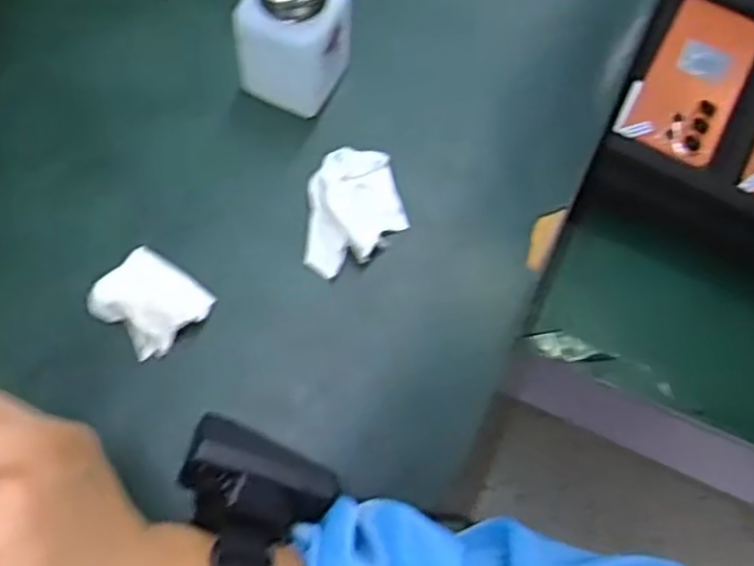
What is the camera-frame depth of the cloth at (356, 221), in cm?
45.2
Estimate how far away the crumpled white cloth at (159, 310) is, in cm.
42.8
